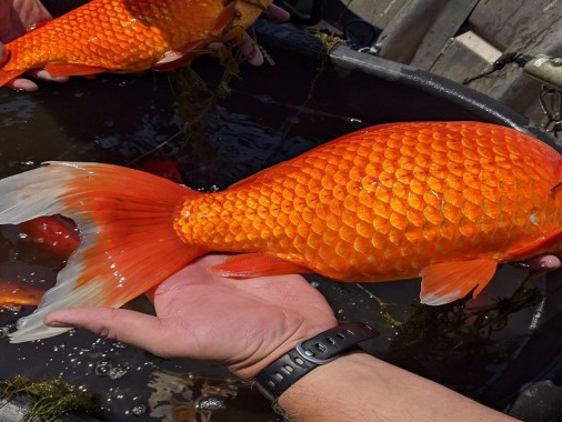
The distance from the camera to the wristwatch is 17.7 inches.
